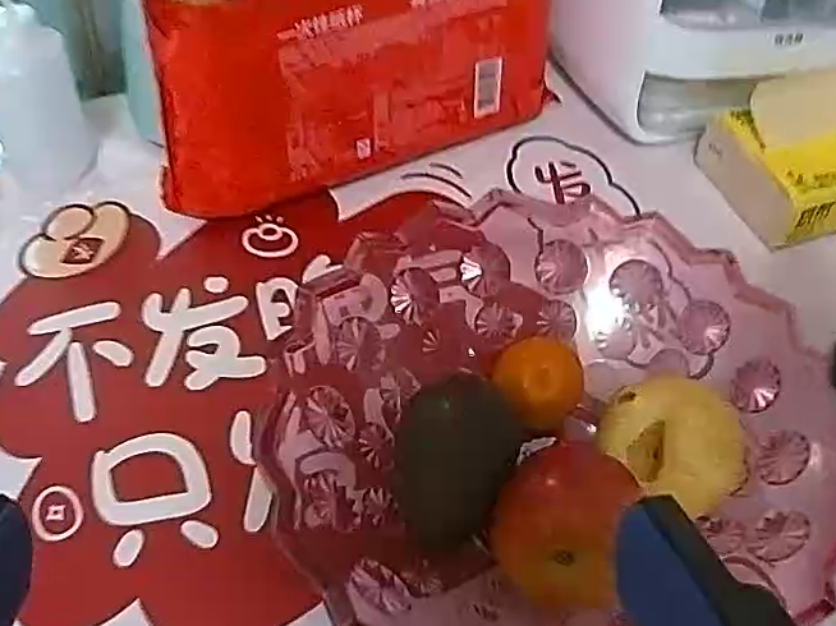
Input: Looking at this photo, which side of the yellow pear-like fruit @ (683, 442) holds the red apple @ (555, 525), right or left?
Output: left
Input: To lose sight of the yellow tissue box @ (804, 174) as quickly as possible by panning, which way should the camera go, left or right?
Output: left
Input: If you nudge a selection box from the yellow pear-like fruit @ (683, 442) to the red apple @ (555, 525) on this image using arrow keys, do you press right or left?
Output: left
